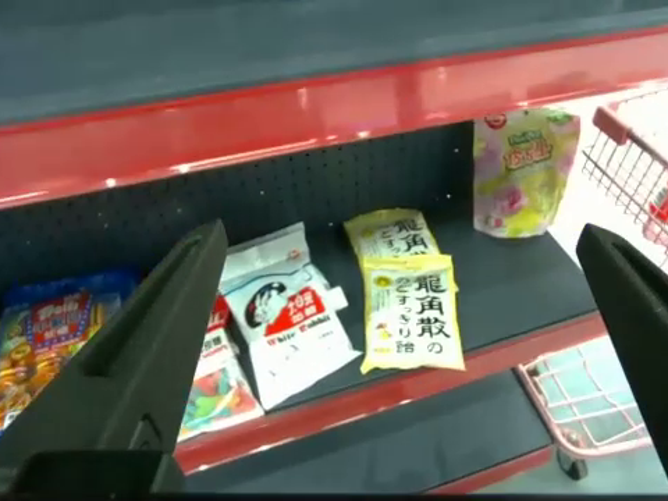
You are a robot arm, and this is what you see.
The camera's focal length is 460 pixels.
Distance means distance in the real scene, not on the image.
Q1. How far off is the point at (291,297) from the point at (185,183)?
A1. 21.1 cm

Q2. Along the viewing direction, how far away is the point at (600,432)?
A2. 97.9 cm

Q3. How far is the point at (219,376) from the point at (420,98)?
A3. 42.2 cm

Q4. Depth reading at the point at (420,98)?
A4. 28.3 cm

Q5. Estimate the distance between the camera and the point at (185,183).
A5. 63.6 cm

